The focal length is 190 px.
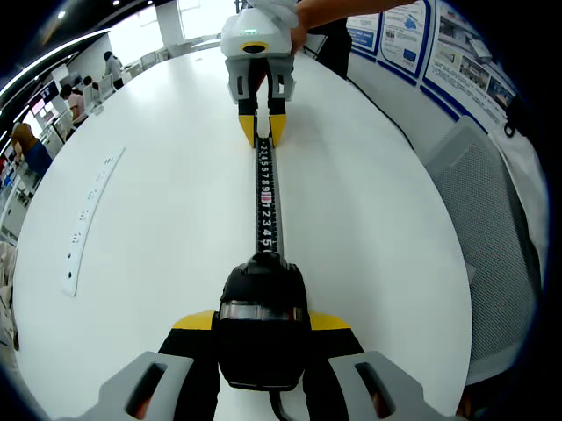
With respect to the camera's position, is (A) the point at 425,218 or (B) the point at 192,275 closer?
(B) the point at 192,275

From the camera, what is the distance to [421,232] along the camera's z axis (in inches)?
7.27

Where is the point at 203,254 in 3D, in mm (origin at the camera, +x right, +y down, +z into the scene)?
(-65, 32, 174)

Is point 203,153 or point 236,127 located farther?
point 236,127

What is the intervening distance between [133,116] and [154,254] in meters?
0.449

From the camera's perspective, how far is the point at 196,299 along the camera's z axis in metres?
0.152

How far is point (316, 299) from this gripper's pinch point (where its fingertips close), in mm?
55

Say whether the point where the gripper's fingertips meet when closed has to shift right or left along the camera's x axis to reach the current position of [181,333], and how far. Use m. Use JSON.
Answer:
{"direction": "left", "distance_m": 0.047}

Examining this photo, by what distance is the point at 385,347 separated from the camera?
12.5 centimetres

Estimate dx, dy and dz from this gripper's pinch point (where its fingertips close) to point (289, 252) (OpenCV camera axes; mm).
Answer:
(15, -30, 60)

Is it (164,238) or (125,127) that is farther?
(125,127)

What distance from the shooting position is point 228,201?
20.4 cm

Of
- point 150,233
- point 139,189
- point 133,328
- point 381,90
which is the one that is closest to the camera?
point 133,328

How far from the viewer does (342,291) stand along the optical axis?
6.16 inches

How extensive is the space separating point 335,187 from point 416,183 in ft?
0.516

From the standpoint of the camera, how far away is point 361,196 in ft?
0.686

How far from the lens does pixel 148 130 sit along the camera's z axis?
295 millimetres

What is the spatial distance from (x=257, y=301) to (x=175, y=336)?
0.045m

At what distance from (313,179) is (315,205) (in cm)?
3.9

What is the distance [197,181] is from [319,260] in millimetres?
169

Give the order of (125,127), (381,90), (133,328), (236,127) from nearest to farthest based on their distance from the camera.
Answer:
(133,328)
(236,127)
(125,127)
(381,90)

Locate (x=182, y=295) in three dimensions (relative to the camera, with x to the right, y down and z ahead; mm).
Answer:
(-83, 69, 153)

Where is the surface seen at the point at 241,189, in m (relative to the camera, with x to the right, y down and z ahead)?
(-0.033, -0.037, 0.211)

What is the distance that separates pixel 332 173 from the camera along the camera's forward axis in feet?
0.741

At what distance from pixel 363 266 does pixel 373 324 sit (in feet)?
0.202

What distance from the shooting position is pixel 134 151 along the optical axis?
262mm

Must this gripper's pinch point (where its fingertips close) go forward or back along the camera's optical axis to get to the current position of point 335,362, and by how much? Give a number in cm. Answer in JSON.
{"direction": "back", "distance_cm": 6.1}
